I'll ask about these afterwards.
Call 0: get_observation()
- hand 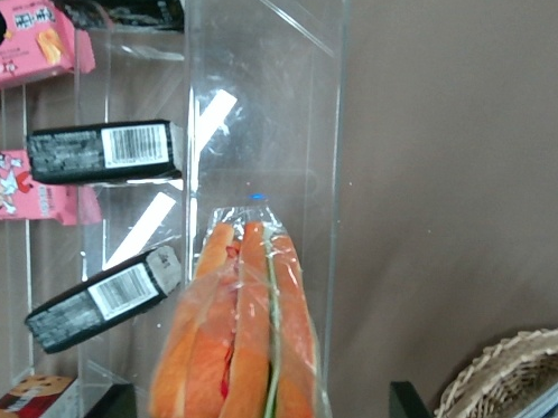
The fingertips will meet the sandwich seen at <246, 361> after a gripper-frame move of 0.6 centimetres left, 1.5 centimetres up and 1.4 centimetres back.
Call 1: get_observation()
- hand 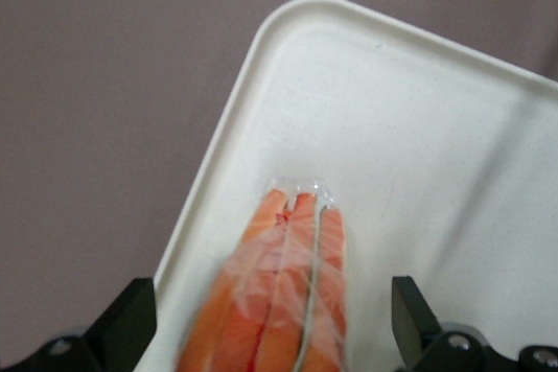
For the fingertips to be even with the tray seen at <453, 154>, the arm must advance 5.3 centimetres.
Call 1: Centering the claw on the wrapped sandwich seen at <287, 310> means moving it 0.4 centimetres right and 0.7 centimetres down.
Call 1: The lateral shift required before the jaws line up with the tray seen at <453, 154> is 8.5 centimetres right.
